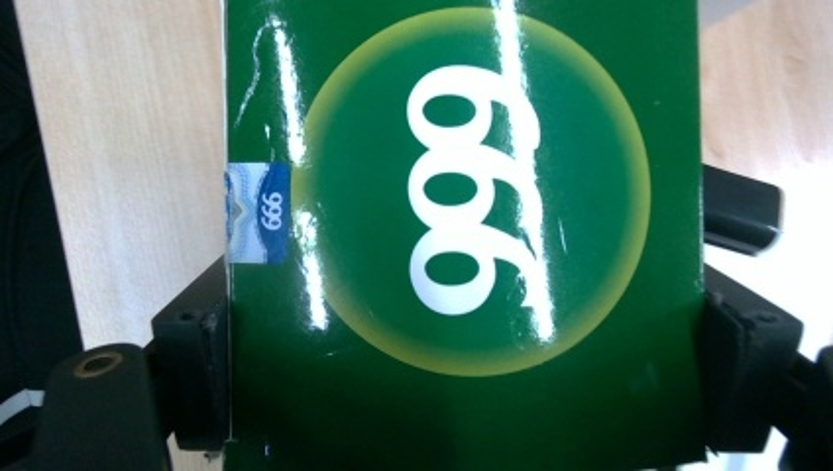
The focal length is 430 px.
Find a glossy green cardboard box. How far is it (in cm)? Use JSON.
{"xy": [464, 173], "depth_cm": 5.7}
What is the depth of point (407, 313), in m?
0.058
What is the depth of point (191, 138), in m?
0.208
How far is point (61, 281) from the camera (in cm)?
28.2
